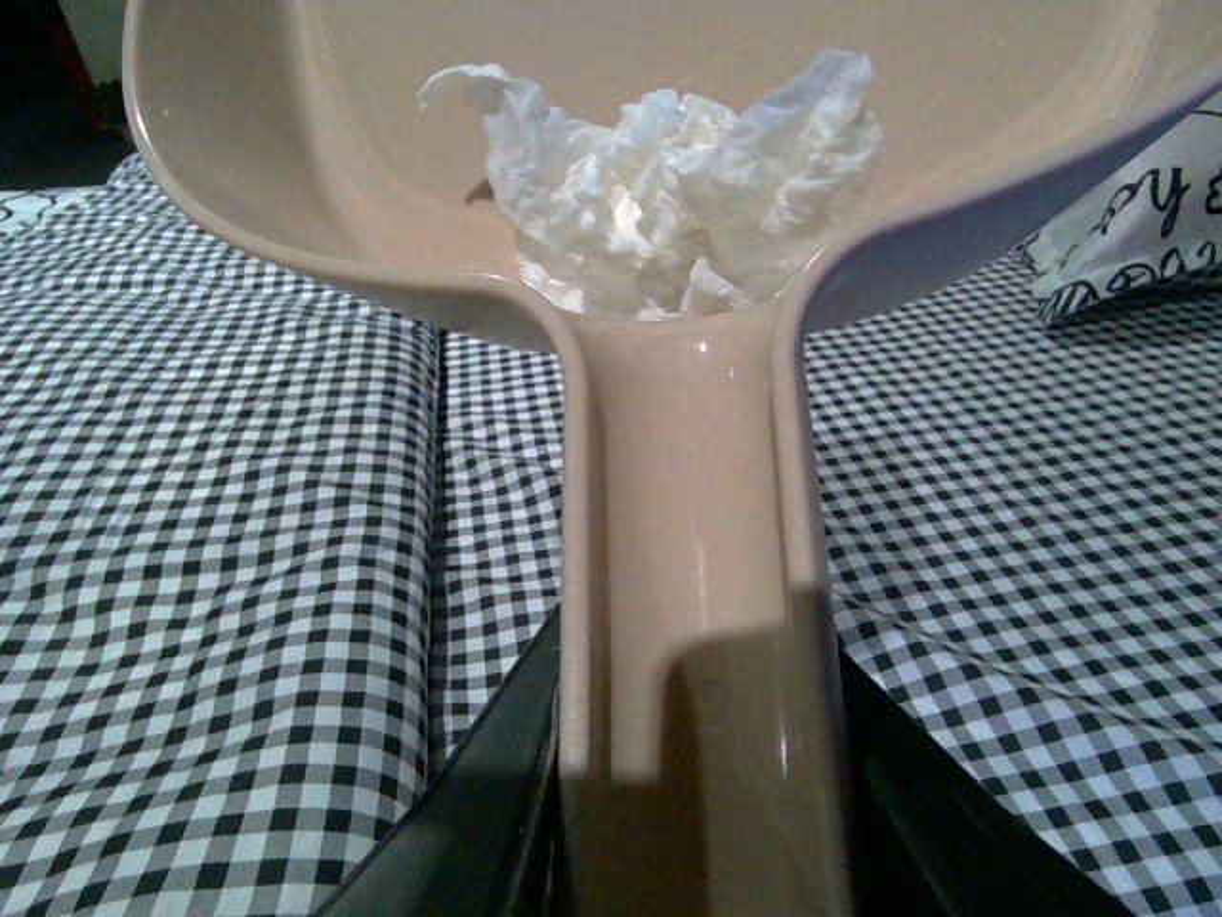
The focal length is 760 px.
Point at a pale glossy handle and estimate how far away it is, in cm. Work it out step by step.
Location: (701, 753)
Edges: (562, 624), (825, 610)
Size in the image = sqrt((825 - 562)**2 + (624 - 610)**2) = 263 px
True size ~ 2.7 cm
Distance = focal length * true size / size in the image = 760 * 2.7 / 263 = 7.8 cm
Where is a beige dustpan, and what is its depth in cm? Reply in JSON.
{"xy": [277, 123], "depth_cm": 18.6}
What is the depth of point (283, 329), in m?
0.686
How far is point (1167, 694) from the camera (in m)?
0.424
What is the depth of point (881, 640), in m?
0.462
